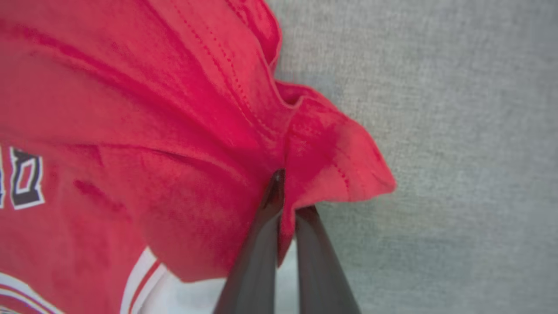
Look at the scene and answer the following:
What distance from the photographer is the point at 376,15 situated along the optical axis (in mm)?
76

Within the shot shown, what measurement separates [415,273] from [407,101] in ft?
0.283

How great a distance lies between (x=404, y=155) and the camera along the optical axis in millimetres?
89

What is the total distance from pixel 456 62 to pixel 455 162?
1.58 inches

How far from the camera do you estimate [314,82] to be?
8.3 cm

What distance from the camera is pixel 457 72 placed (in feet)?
0.262

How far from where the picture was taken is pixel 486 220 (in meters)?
0.096

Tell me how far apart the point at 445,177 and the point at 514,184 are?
1.32 inches

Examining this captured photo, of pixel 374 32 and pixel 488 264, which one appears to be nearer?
pixel 374 32

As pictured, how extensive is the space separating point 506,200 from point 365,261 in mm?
70

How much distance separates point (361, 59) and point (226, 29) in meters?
0.051

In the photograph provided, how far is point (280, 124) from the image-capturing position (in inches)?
3.27

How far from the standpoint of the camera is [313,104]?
0.082m

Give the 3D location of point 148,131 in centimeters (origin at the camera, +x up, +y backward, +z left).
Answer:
(1.0, -8.7, 5.4)

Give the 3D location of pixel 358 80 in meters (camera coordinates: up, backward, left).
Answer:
(0.029, -0.082, -0.031)

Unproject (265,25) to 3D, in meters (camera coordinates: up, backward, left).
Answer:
(0.047, -0.076, 0.005)

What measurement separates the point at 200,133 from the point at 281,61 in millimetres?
43

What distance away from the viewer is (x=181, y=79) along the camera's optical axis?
0.083 meters

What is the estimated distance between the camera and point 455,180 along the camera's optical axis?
9.1cm

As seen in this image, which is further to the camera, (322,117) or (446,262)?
(446,262)

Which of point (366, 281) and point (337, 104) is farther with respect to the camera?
point (366, 281)
